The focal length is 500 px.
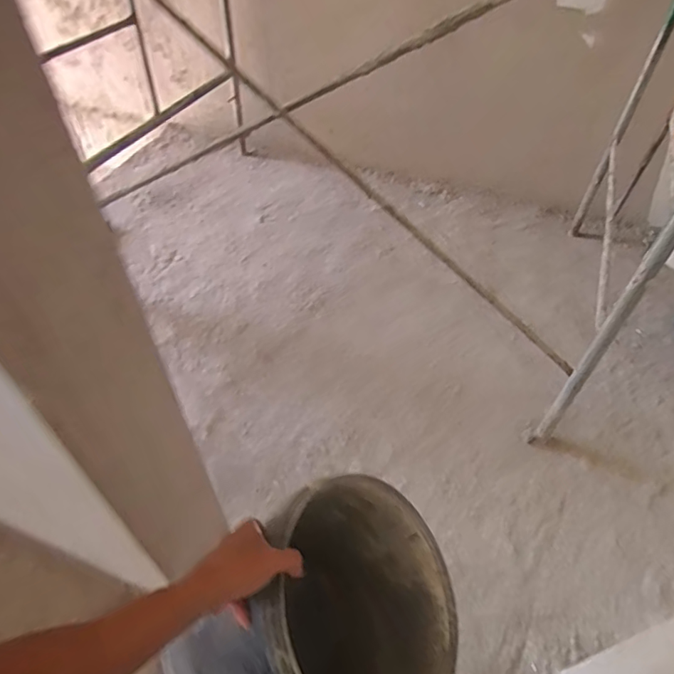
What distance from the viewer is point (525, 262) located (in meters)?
2.29

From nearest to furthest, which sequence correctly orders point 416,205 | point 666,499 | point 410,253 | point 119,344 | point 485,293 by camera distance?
point 119,344 < point 485,293 < point 666,499 < point 410,253 < point 416,205

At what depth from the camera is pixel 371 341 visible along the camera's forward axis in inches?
78.80

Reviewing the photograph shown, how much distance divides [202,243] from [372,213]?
0.87m

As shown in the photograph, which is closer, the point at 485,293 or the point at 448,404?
the point at 485,293

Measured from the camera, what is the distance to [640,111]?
2.04 m

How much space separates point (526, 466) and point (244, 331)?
1.17 m

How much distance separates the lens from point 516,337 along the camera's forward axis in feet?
6.55

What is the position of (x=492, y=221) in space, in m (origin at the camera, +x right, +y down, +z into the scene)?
(0.801, -0.595, 2.533)

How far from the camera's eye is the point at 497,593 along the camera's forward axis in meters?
1.37

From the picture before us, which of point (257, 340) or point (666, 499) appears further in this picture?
point (257, 340)

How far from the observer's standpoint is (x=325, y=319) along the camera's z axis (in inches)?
82.49

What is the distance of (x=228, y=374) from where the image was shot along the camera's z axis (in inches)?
74.30

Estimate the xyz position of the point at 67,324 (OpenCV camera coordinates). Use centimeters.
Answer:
(-33.6, -1.7, 63.3)

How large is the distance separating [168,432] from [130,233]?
82.66 inches

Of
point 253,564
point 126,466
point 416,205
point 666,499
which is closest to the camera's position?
point 253,564

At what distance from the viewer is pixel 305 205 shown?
8.775 ft

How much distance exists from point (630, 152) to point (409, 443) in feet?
5.28

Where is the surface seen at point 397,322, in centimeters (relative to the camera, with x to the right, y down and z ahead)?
(25.2, -6.5, 206.7)

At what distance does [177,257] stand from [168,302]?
333 millimetres

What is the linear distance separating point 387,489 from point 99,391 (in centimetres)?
44.2

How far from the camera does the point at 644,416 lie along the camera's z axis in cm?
178.9

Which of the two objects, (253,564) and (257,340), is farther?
(257,340)
